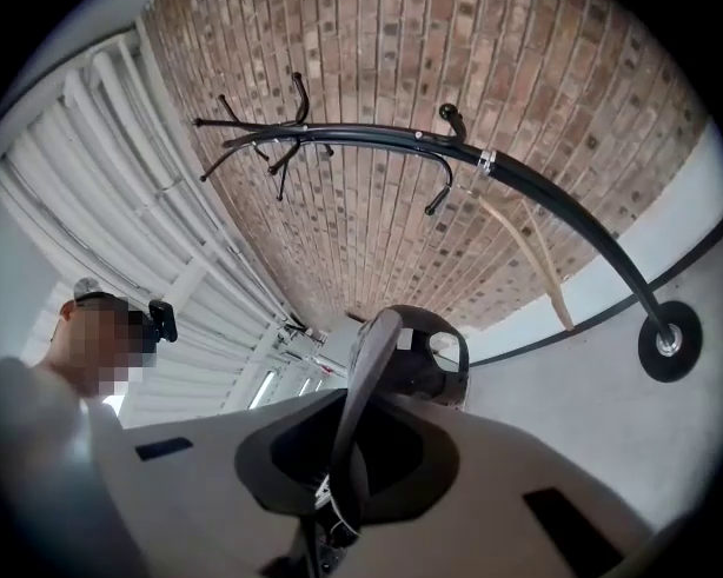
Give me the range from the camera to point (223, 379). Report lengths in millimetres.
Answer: 2184
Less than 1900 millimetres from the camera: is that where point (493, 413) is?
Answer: yes
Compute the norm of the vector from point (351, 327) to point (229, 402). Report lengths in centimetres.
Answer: 270
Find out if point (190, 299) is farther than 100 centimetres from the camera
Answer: yes
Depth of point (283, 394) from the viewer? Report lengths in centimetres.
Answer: 357
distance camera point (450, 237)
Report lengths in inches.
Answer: 29
